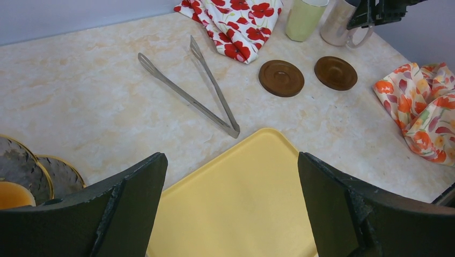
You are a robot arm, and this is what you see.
the yellow tray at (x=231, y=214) forward offset from the jaw tips along the gripper's axis: 0.055 meters
